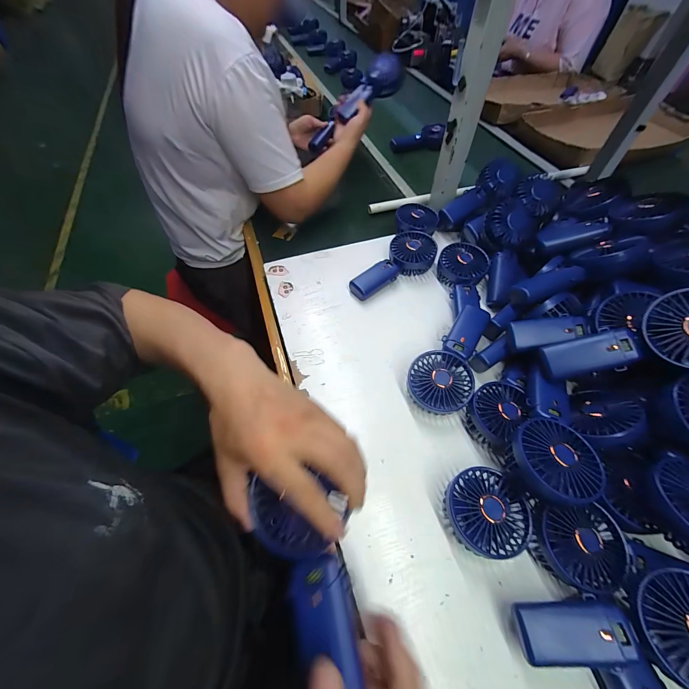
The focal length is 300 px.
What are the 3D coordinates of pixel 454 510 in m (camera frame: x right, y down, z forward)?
(0.119, 0.180, 0.329)

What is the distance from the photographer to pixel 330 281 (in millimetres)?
569

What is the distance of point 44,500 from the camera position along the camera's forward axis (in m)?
0.203

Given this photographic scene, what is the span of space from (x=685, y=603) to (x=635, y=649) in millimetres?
60

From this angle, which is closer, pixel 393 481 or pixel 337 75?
pixel 393 481

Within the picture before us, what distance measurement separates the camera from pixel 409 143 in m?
0.981

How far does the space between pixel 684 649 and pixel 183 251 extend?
3.104 feet

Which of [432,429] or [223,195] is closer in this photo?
[432,429]

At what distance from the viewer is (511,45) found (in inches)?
57.62

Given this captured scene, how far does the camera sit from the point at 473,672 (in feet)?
0.942

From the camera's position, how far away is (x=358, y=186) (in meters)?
0.867

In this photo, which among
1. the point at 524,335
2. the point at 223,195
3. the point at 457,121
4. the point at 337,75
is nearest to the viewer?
the point at 524,335

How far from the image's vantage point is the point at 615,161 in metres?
0.734

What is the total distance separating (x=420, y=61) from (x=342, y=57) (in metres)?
0.423

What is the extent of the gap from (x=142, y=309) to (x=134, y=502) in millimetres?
198

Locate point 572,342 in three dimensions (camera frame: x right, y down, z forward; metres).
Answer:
(0.280, -0.002, 0.373)

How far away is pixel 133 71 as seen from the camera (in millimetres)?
508

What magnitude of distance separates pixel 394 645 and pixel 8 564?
0.248 metres

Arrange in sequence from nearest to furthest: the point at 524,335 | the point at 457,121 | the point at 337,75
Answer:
the point at 524,335
the point at 457,121
the point at 337,75

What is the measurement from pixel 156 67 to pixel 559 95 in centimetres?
163.7

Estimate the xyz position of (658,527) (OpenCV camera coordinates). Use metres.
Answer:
(0.328, 0.192, 0.317)

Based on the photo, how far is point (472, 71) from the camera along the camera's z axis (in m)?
0.472

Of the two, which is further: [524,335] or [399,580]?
[524,335]
